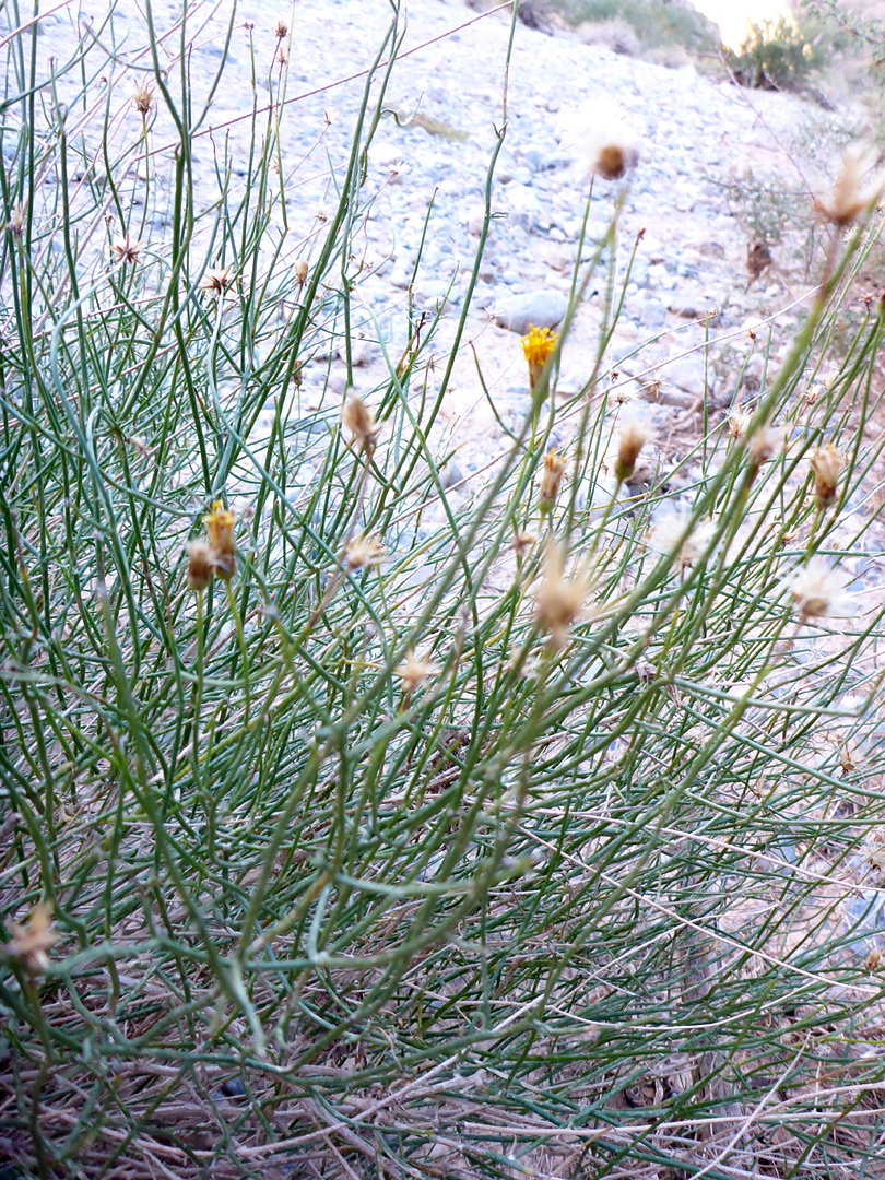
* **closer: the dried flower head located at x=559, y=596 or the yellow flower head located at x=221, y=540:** The dried flower head
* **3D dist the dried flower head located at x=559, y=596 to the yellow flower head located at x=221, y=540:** 7.1 cm
